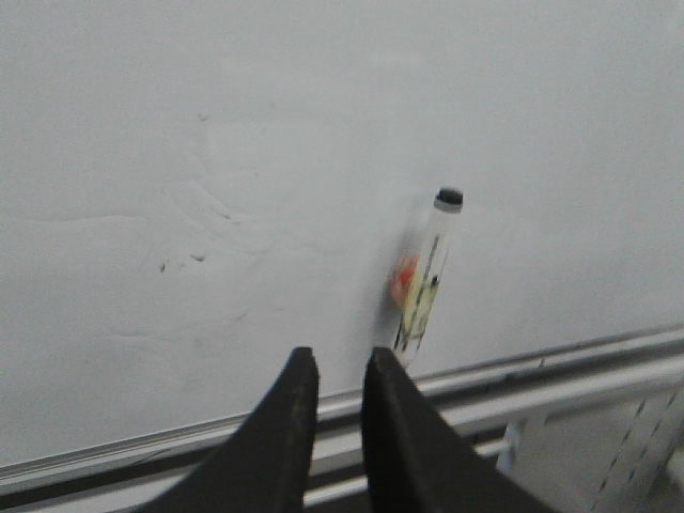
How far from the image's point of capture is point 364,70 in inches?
9.61

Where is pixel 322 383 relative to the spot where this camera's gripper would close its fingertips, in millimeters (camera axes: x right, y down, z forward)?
(-13, 62, 221)

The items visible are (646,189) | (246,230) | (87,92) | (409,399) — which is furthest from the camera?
(646,189)

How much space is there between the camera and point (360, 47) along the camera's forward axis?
0.239m

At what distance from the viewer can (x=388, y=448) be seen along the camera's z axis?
81mm

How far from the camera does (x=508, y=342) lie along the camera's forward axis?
379 millimetres

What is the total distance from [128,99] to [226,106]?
0.128 ft

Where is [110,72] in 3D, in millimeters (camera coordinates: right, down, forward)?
(-92, -65, 211)

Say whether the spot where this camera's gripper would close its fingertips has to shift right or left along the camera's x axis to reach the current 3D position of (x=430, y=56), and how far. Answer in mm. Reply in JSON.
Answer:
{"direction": "right", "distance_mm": 42}

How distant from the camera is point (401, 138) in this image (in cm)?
26.7

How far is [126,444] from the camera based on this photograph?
1.001 ft

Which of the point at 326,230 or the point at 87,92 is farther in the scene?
the point at 326,230

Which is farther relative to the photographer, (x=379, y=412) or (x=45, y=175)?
(x=45, y=175)

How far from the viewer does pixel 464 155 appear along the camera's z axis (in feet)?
0.936

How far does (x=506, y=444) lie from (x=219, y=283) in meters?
0.307

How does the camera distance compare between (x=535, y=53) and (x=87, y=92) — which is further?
(x=535, y=53)

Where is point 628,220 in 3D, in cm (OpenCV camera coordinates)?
(19.1, -1.0, 35.6)

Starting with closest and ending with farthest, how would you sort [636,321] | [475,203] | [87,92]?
[87,92] → [475,203] → [636,321]

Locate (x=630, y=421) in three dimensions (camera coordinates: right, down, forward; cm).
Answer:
(27.7, 18.0, 51.4)

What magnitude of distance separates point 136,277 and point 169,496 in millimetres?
209

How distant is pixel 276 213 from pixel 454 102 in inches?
4.18

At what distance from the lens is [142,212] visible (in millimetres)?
241

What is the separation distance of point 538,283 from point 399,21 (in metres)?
0.204

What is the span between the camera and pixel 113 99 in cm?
21.6

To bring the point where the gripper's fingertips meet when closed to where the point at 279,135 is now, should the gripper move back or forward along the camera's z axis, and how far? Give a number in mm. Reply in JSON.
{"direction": "forward", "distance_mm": 129}

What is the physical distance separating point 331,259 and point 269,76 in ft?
0.342

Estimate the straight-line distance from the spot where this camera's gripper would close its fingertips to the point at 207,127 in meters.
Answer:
0.154
